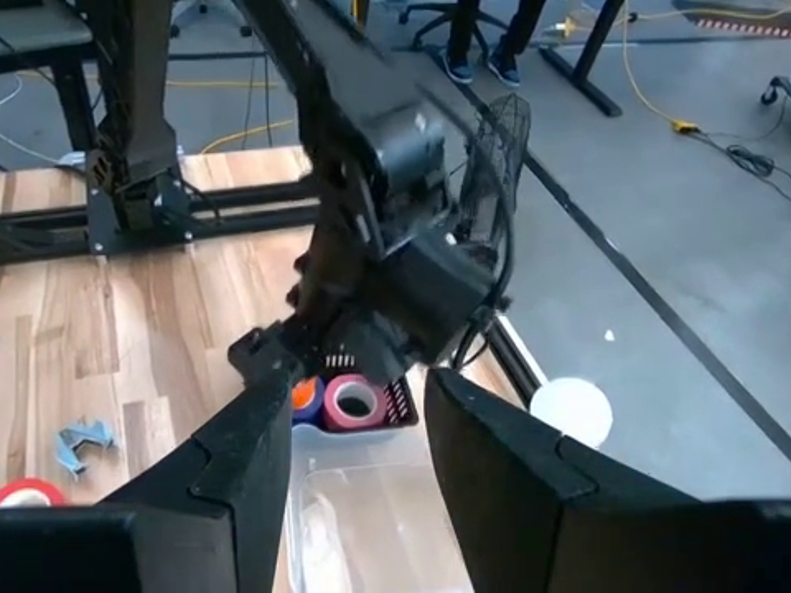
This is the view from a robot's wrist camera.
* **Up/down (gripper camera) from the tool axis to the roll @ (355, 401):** Down
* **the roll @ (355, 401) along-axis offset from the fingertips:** 37.3 cm
